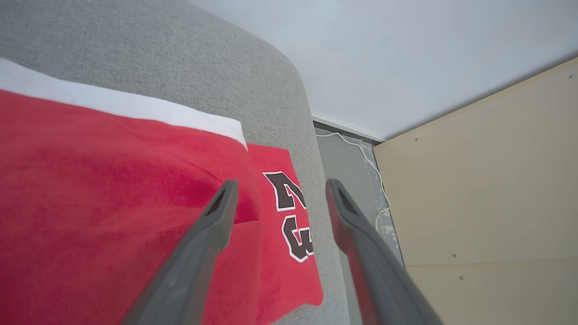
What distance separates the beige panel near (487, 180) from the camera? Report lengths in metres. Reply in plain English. The distance between the lens and the beige panel near (487, 180) is 0.647 metres.
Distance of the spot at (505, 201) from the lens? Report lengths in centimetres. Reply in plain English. The spot at (505, 201) sits 60.4 centimetres from the camera.
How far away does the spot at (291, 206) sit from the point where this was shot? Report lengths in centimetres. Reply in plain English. The estimated depth of the spot at (291, 206) from the camera is 22.8 centimetres.
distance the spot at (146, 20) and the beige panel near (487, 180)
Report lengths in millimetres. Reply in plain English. A straight line from the spot at (146, 20) to the beige panel near (487, 180) would be 876 millimetres long.
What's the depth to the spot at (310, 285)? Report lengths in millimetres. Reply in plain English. In camera coordinates, the spot at (310, 285) has a depth of 206 millimetres.
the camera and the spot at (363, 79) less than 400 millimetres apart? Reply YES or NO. NO.
